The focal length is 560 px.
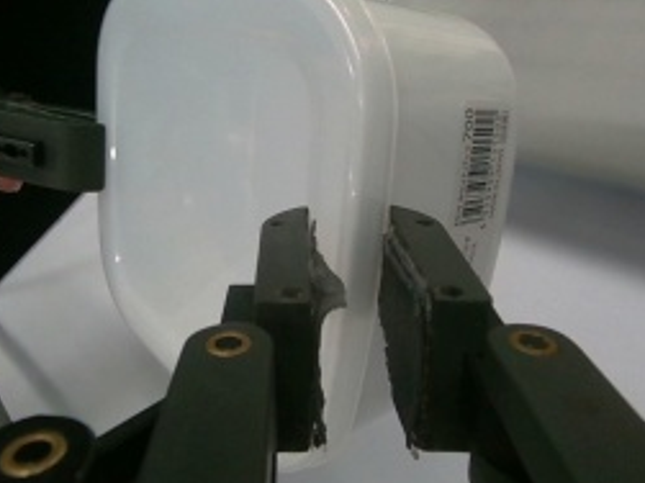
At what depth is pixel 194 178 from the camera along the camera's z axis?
16.2 cm

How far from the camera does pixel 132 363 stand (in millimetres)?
364

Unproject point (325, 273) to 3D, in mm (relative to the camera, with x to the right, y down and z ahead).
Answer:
(0, 6, 99)

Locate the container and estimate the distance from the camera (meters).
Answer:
(271, 134), 0.125 meters

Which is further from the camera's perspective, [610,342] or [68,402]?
[68,402]

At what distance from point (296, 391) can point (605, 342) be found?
0.209m

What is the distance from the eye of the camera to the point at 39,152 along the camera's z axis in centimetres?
17.9

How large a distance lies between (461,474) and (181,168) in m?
0.173

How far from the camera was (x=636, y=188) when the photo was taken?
272 millimetres

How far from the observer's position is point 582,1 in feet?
1.143

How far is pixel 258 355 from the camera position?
0.067 meters

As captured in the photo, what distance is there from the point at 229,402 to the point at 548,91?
0.313 m

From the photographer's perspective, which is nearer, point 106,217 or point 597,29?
point 106,217

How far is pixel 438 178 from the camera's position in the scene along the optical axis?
0.127m

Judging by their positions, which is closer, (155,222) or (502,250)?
(155,222)

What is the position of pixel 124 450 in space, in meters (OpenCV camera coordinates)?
(-0.022, 0.023, 0.062)

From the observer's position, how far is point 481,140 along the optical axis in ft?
0.463
